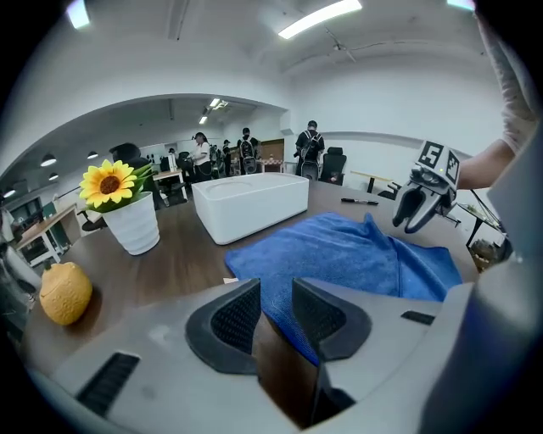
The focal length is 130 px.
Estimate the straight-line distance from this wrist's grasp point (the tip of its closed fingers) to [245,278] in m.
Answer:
0.07

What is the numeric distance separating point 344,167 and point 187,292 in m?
3.00

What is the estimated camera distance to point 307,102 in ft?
7.66

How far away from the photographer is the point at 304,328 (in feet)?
0.25

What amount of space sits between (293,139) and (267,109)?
138.6 cm

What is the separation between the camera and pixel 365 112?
1630 mm

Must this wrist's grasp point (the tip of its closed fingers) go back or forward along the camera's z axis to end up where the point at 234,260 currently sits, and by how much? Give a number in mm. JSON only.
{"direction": "forward", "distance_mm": 71}

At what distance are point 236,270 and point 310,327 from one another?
12.1 cm

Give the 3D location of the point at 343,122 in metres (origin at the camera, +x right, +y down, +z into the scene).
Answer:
(1.360, -1.879, 2.016)

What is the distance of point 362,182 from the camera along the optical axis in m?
2.19

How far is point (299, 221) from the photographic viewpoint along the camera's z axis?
11.70 inches

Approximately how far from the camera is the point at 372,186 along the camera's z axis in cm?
179.6

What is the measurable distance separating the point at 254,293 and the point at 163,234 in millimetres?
285

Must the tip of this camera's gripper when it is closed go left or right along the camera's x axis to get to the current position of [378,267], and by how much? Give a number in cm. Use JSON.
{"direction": "right", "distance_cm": 15.2}

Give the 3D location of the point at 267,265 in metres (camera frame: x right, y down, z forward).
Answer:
(-0.009, 0.069, 0.174)

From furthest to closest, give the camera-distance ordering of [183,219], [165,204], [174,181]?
1. [174,181]
2. [165,204]
3. [183,219]

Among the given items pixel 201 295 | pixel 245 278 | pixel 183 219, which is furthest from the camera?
pixel 183 219

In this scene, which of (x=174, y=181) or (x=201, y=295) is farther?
(x=174, y=181)

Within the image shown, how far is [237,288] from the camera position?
0.08 metres

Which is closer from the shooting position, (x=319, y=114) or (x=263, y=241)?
(x=263, y=241)

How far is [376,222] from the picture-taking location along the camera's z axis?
28.8 centimetres

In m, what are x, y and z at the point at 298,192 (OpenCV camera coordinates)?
(0.058, -0.059, 0.305)

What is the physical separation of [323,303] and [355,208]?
389 mm

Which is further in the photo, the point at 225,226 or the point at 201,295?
the point at 225,226

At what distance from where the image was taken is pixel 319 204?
0.40 m

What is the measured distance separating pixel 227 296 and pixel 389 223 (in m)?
0.40

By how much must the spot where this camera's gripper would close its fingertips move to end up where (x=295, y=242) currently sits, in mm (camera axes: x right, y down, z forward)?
(30, -9, 113)
